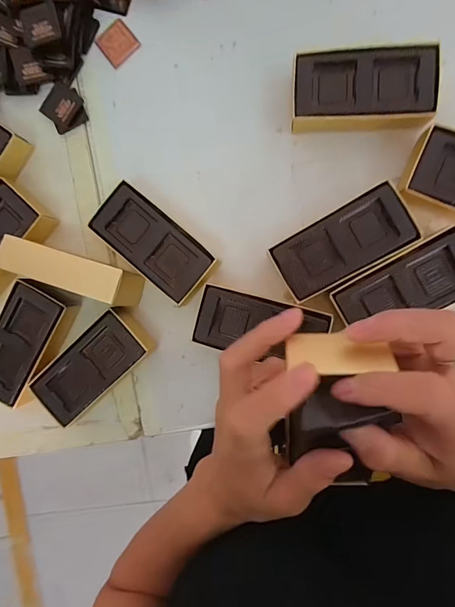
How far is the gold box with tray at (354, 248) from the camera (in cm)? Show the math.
Edge pixels: (282, 277), (406, 207)
Real span: about 12.5 cm
Apparent span = sqrt((406 - 282)^2 + (277 - 207)^2) = 142 px
Focal length: about 350 px
Distance from the camera = focal length * real span / apparent span = 350 * 12.5 / 142 = 30.8 cm
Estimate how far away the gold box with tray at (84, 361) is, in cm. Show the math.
Edge pixels: (45, 408), (138, 321)
Real span: about 12.3 cm
Apparent span = sqrt((138 - 45)^2 + (408 - 321)^2) = 127 px
Distance from the camera = focal length * real span / apparent span = 350 * 12.3 / 127 = 33.9 cm
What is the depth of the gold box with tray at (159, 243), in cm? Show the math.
Edge pixels: (103, 203), (199, 283)
Real span: about 11.7 cm
Apparent span = sqrt((199 - 103)^2 + (283 - 203)^2) = 125 px
Distance from the camera = focal length * real span / apparent span = 350 * 11.7 / 125 = 32.8 cm
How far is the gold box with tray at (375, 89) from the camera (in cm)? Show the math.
Edge pixels: (293, 92), (439, 84)
Real span: about 12.6 cm
Apparent span = sqrt((439 - 293)^2 + (92 - 84)^2) = 146 px
Distance from the camera = focal length * real span / apparent span = 350 * 12.6 / 146 = 30.2 cm
